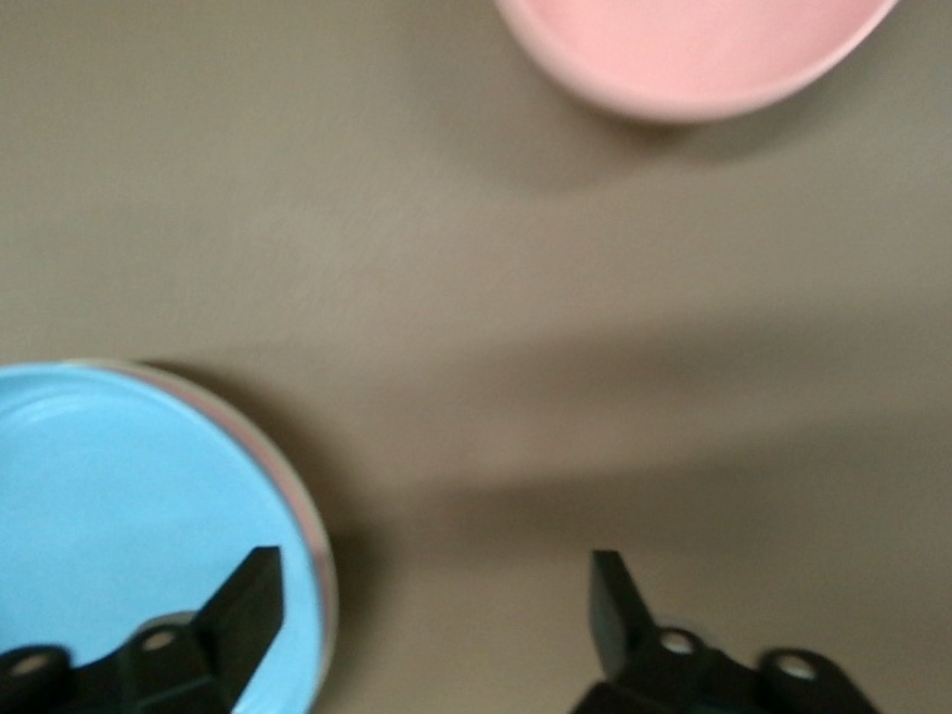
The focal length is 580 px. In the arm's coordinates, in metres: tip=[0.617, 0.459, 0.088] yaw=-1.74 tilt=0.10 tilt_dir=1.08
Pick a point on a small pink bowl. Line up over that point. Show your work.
Small pink bowl: at (659, 60)
Where the gripper would land: (473, 477)
Offset right in the picture ≈ 0.074 m
Offset up in the picture ≈ 0.166 m
Picture right, in the arm's axes = (cos(yaw), sin(yaw)) = (cos(-1.74), sin(-1.74)) = (-0.168, -0.986)
Picture up, in the arm's axes = (-sin(yaw), cos(yaw)) = (0.986, -0.168)
Move = offset right · picture right + offset up · picture up = 0.074 · (-0.168, -0.986) + 0.166 · (0.986, -0.168) = (0.151, -0.101) m
Goal = tip + move = (0.617, 0.459) + (0.151, -0.101) = (0.768, 0.358) m
Distance to move = √(0.151² + (-0.101)²) = 0.182 m
Lined up before moving (within 0.02 m)? 0.182 ≥ 0.02, so no
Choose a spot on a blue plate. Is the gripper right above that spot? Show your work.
Blue plate: at (134, 505)
Where the gripper would land: (473, 477)
Offset right in the picture ≈ -0.150 m
Offset up in the picture ≈ -0.010 m
Picture right, in the arm's axes = (cos(yaw), sin(yaw)) = (cos(-1.74), sin(-1.74)) = (-0.168, -0.986)
Picture up, in the arm's axes = (-sin(yaw), cos(yaw)) = (0.986, -0.168)
Move = offset right · picture right + offset up · picture up = -0.150 · (-0.168, -0.986) + (-0.010) · (0.986, -0.168) = (0.015, 0.150) m
Goal = tip + move = (0.617, 0.459) + (0.015, 0.150) = (0.632, 0.609) m
Distance to move = √(0.015² + 0.150²) = 0.151 m
Lined up (within 0.02 m)? 0.151 ≥ 0.02, so no
